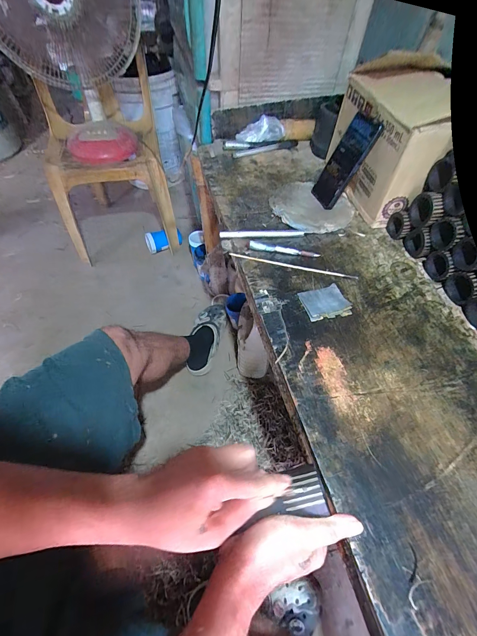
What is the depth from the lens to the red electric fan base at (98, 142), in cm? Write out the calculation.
Edges: (67, 145), (138, 140)
Real size across the line of sight ~ 24.9 cm
Size in pixels = sqrt((138 - 67)**2 + (145 - 140)**2) = 71 px
Focal length ~ 290 px
Depth = focal length * real size / size in pixels = 290 * 24.9 / 71 = 101.7 cm
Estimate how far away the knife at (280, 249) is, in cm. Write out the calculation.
Edges: (248, 244), (319, 257)
Real size across the line of sight ~ 13.0 cm
Size in pixels = sqrt((319 - 248)**2 + (257 - 244)**2) = 72 px
Depth = focal length * real size / size in pixels = 290 * 13.0 / 72 = 52.4 cm
